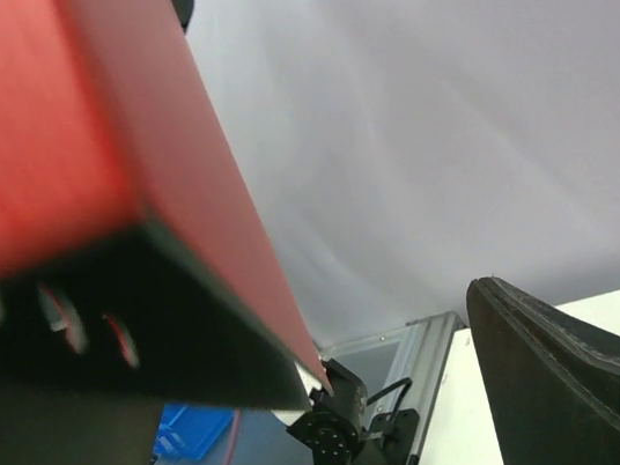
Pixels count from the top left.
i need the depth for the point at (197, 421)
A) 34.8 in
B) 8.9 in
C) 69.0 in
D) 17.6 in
A
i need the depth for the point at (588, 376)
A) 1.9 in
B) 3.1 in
B
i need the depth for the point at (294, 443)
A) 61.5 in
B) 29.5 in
B
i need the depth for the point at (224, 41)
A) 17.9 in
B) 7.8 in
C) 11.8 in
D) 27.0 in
D
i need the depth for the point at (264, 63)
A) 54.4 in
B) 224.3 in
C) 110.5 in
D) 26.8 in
D
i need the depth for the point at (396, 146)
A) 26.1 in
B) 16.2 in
A
